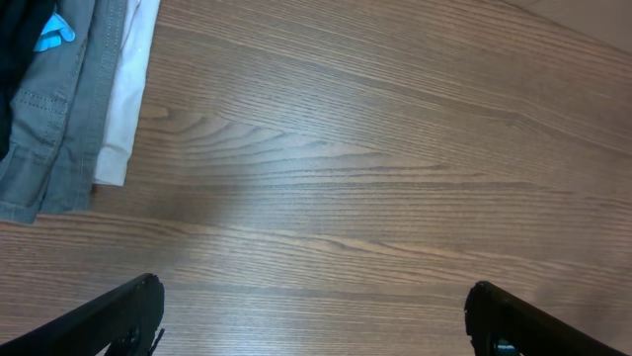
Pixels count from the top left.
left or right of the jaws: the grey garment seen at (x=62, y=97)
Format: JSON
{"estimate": "left"}
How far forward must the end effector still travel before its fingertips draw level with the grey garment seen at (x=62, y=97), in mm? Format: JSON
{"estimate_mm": 207}
